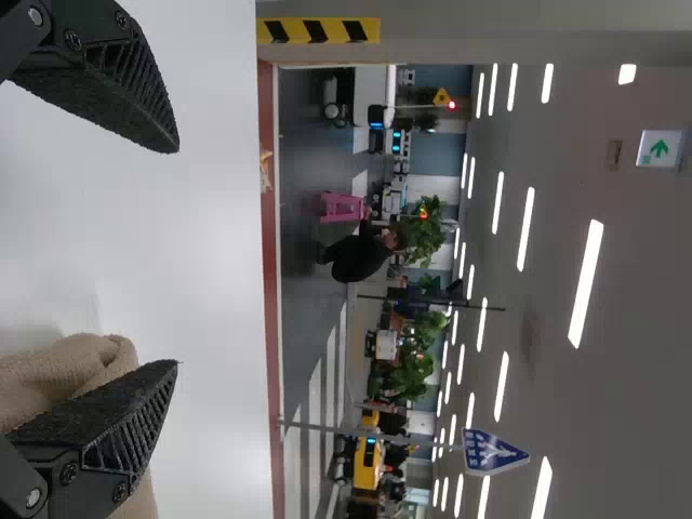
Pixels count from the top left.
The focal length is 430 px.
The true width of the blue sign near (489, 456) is 0.5 m.
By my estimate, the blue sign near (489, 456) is 3.2 m from the camera.
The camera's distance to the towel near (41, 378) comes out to 0.2 m.
